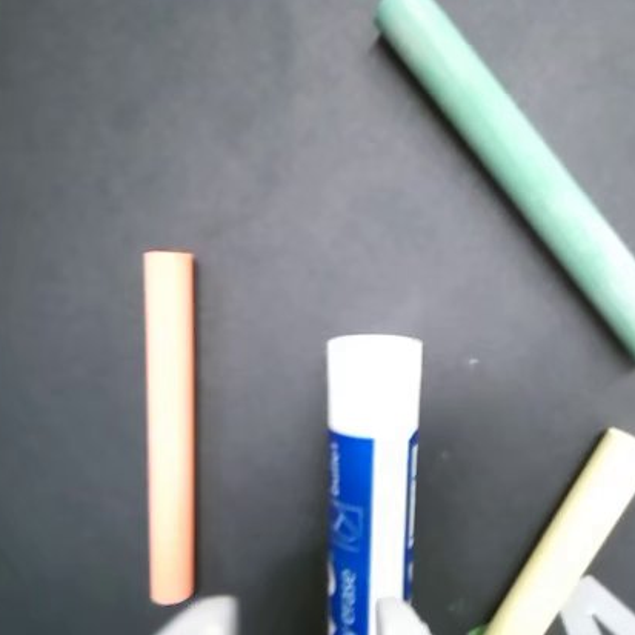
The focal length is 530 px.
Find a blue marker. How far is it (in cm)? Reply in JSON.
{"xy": [372, 488], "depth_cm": 10.0}
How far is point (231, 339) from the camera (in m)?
0.117
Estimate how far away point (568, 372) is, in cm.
10.6
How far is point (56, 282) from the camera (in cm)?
12.2
